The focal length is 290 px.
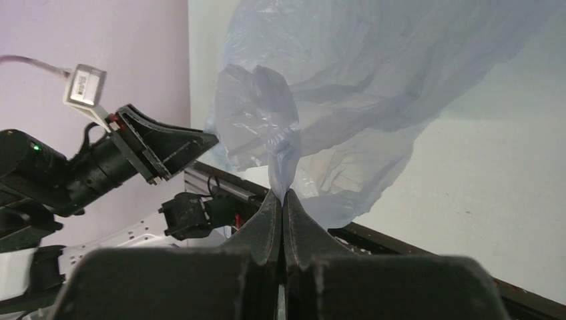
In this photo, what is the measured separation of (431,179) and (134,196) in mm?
780

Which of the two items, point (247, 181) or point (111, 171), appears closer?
point (111, 171)

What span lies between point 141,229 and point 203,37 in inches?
18.33

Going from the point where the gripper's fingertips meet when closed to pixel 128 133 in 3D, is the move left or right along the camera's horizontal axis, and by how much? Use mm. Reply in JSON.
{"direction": "left", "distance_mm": 176}

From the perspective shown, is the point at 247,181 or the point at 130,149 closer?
the point at 130,149

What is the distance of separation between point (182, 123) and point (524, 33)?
0.805 m

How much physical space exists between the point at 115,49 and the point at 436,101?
2.503 feet

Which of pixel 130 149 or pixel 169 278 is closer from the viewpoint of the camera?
pixel 169 278

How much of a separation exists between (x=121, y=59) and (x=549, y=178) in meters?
0.860

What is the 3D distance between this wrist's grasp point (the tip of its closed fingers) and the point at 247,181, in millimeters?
466

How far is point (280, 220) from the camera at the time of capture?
99 millimetres

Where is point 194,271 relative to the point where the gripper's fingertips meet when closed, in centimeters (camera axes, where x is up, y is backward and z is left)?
(0.5, 11.8, 0.8)

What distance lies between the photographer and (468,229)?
0.922ft

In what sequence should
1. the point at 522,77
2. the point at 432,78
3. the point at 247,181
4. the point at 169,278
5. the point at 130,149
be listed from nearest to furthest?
the point at 169,278 → the point at 522,77 → the point at 432,78 → the point at 130,149 → the point at 247,181

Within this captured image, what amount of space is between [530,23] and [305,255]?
28.7 centimetres

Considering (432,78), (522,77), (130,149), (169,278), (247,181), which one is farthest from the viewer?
(247,181)

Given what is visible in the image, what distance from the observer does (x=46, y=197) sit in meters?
0.299

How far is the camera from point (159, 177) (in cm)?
35.1

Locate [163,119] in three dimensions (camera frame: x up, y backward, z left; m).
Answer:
(0.118, -0.824, 0.351)

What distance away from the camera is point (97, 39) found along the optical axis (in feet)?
2.293

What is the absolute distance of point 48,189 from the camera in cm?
29.8

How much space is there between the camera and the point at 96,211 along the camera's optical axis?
2.491 feet

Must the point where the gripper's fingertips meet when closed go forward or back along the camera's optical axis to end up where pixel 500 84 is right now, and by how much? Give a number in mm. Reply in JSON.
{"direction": "forward", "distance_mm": 101}

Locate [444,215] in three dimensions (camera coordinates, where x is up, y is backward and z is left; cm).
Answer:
(-5.7, -29.9, -16.6)

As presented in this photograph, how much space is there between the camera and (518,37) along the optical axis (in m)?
0.238

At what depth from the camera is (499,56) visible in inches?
9.80

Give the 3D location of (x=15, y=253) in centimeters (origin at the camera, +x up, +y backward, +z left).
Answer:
(-12.2, -37.6, 35.6)
